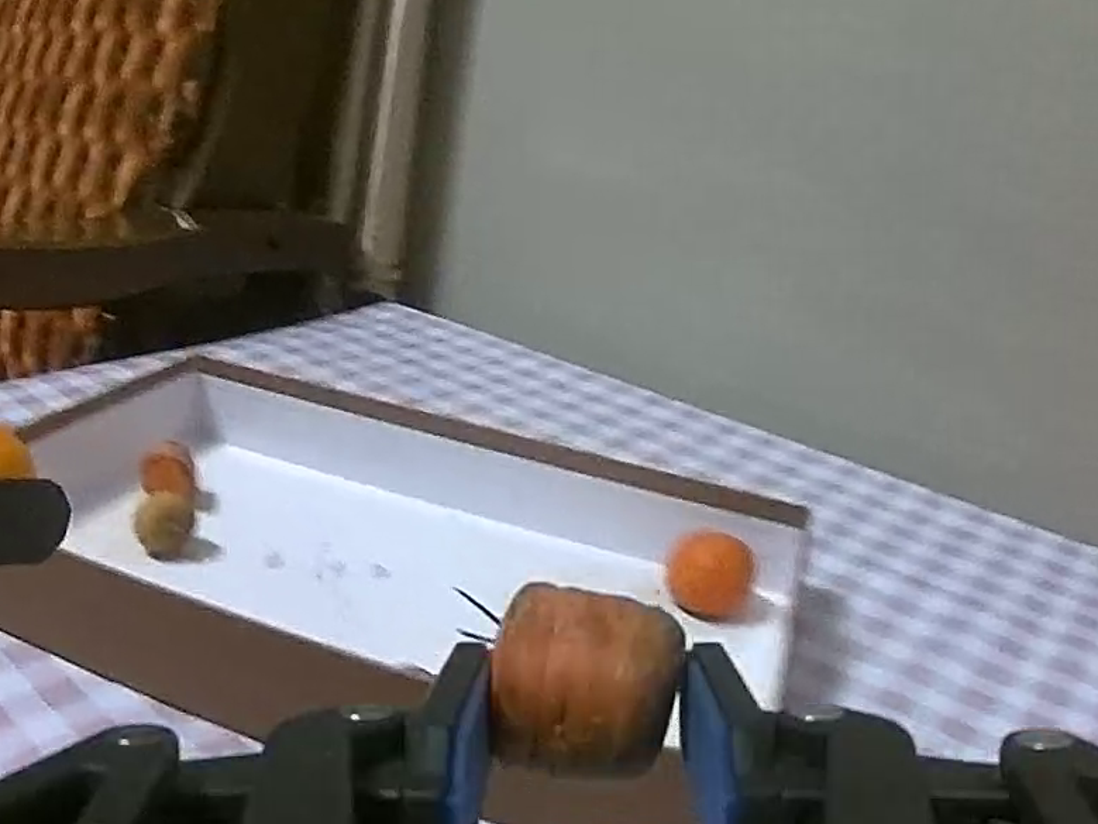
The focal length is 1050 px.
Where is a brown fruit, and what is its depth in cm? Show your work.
Location: (587, 668)
Opposite edges: (491, 665), (674, 699)
Apparent size = √((674 - 491)² + (699 - 665)²) = 186 px
Physical size ≈ 2.4 cm
Depth = focal length × physical size / apparent size = 1050 × 2.4 / 186 = 13.5 cm
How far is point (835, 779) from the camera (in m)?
0.086
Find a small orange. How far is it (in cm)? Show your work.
Location: (712, 572)
Opposite edges: (710, 531), (710, 618)
Apparent size = 618 - 531 = 87 px
Physical size ≈ 3.8 cm
Depth = focal length × physical size / apparent size = 1050 × 3.8 / 87 = 45.9 cm
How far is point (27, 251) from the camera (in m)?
0.617
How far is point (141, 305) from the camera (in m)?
0.756
